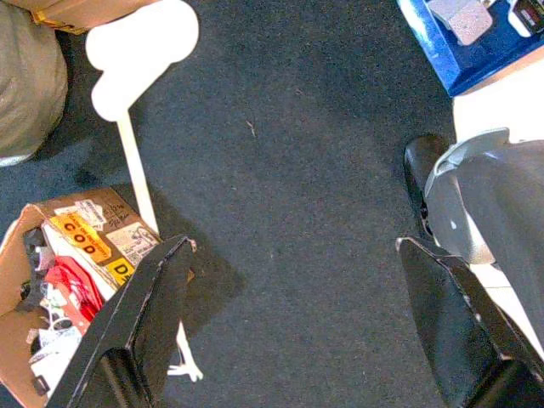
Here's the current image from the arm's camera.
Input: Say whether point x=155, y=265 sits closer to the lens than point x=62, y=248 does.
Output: yes
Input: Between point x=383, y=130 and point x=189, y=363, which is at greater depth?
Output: point x=189, y=363
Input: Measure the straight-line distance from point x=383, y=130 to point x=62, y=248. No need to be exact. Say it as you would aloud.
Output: sixty-five centimetres
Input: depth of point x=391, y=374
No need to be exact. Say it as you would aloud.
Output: sixty-eight centimetres
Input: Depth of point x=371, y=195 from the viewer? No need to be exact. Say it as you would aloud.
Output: sixty-two centimetres
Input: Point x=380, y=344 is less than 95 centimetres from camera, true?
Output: yes
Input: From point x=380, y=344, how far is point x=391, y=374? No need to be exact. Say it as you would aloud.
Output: seven centimetres
